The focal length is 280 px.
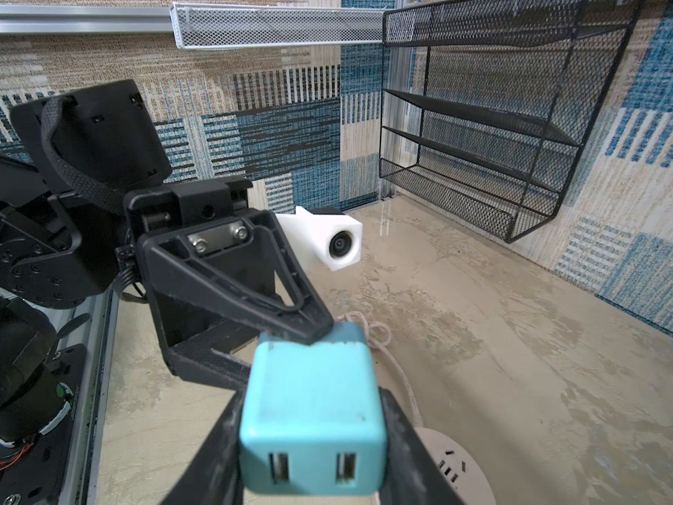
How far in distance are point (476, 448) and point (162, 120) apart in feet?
2.164

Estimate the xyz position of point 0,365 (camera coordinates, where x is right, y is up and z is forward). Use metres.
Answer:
(-0.316, -0.100, 0.239)

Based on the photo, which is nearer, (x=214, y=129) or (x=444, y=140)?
(x=214, y=129)

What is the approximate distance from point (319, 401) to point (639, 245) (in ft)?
1.904

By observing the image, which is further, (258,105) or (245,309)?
(258,105)

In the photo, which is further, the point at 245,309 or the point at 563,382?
the point at 563,382

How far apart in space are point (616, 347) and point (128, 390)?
64.6 centimetres

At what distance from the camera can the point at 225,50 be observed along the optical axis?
508 millimetres

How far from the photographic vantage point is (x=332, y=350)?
97 millimetres

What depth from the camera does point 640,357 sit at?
0.404 meters

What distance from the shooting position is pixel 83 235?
0.586 ft

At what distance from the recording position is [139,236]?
13.4 cm

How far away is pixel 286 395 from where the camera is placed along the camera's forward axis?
0.081m

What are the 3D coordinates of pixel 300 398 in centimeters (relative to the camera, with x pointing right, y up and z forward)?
(-1.1, -3.9, 8.1)

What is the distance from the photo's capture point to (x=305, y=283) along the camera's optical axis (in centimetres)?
11.7

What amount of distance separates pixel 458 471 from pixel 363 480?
9.89 inches

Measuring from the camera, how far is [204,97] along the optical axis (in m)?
0.521

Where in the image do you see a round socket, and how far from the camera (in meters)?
(457, 467), 0.270 meters
